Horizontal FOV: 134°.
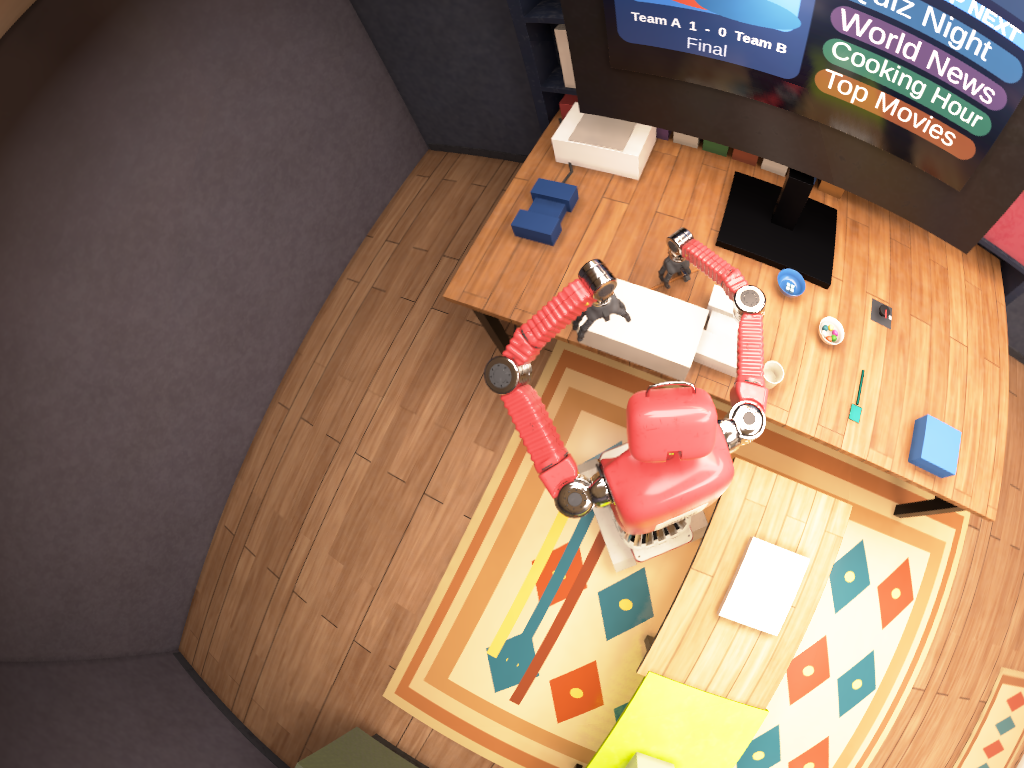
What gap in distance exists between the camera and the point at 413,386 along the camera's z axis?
2.515m

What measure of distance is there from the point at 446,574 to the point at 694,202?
2.138 metres

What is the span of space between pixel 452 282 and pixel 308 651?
2321mm

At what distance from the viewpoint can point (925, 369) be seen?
46.67 inches

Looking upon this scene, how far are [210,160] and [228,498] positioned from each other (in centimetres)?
222.4

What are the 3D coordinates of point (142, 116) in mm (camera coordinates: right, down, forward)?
(-1703, -1233, 1226)

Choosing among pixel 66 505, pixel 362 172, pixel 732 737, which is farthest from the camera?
pixel 362 172

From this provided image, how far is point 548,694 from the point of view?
180.2 centimetres

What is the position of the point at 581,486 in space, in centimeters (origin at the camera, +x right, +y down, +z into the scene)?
(16.9, 24.9, 103.3)

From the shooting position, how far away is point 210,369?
2.193 metres

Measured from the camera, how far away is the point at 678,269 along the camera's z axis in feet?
4.605

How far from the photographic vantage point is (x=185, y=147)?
59.69 inches

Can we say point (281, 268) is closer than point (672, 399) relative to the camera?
No

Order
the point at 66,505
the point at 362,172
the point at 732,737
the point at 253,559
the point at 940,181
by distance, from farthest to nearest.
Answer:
the point at 362,172, the point at 253,559, the point at 66,505, the point at 732,737, the point at 940,181

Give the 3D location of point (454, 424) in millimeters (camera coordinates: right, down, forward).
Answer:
(-316, 223, 2384)

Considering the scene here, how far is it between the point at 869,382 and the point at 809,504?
1.791 ft

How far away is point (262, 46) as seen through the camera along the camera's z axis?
1575mm

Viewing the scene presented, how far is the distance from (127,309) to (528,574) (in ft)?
8.020

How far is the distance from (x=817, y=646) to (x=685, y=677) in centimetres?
90.9

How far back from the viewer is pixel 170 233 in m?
1.654

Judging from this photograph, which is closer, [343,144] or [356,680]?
[356,680]

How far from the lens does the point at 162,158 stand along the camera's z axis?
4.696 feet

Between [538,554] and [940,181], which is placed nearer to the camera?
[940,181]
